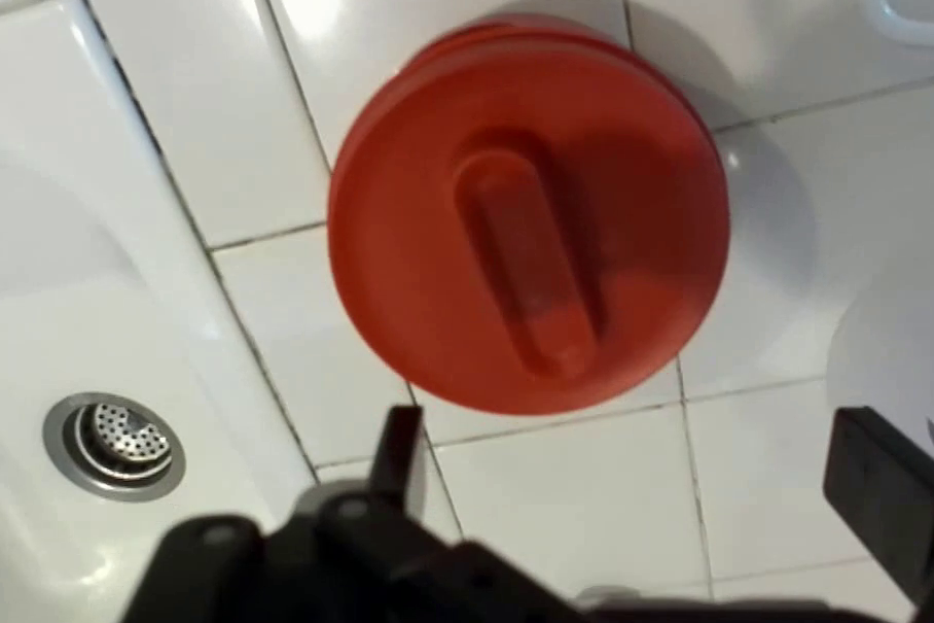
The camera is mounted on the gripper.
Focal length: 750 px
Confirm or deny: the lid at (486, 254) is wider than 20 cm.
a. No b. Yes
a

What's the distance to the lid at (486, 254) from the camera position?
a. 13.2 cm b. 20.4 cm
b

